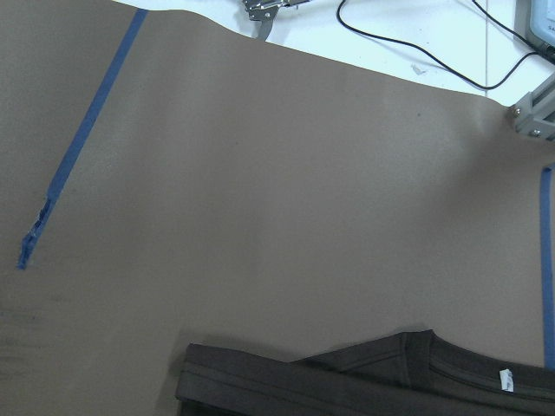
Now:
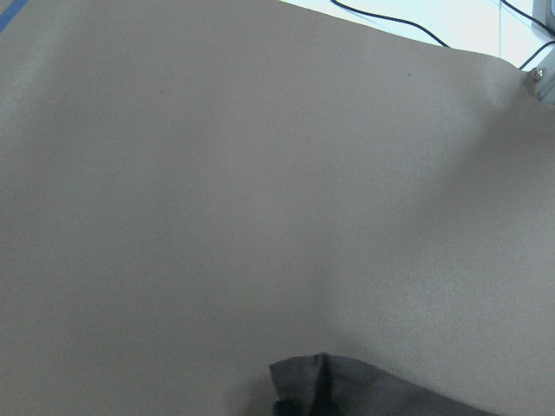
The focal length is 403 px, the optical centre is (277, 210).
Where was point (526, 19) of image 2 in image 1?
[509, 33]
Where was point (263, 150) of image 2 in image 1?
[316, 186]
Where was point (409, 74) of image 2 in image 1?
[419, 115]
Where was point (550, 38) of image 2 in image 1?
[529, 50]
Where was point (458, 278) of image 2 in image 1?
[458, 274]
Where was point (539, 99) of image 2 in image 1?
[517, 131]
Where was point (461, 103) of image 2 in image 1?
[458, 138]
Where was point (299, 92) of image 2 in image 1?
[338, 136]
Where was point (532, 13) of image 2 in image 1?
[513, 27]
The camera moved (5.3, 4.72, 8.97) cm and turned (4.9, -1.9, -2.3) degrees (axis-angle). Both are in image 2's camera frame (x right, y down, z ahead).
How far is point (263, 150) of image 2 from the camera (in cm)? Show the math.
In image 1: (316, 186)
Lens distortion: small
With the camera's turn undone = (316, 186) rotated by (-4.9, 1.9, 2.3) degrees = (330, 222)
Disparity in y = 222 - 150 = 72 px
Pixels from centre = 222 - 210 = 12 px
Depth = (focal length * move down - pixels from centre * move ahead) / disparity = (403 * 4.72 - 12 * 8.97) / 72 = (1902.16 - 107.64) / 72 = 1794.52 / 72 = 24.9 cm
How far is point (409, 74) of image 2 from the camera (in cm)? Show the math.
In image 1: (419, 115)
Lens distortion: small
With the camera's turn undone = (419, 115) rotated by (-4.9, 1.9, 2.3) degrees = (435, 156)
Disparity in y = 156 - 74 = 82 px
Pixels from centre = 156 - 210 = -54 px
Depth = (focal length * move down - pixels from centre * move ahead) / disparity = (403 * 4.72 - (-54) * 8.97) / 82 = (1902.16 - (-484.38)) / 82 = 2386.54 / 82 = 29.1 cm
